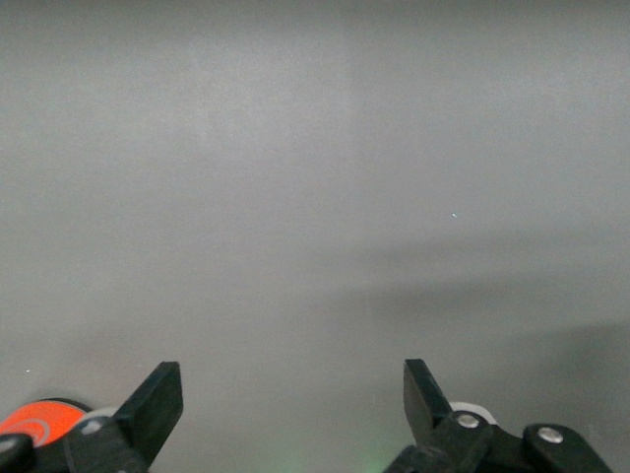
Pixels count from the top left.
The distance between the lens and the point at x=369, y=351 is sixty centimetres.
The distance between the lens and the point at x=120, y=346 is sixty centimetres.
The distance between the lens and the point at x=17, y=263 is fifty-eight centimetres.
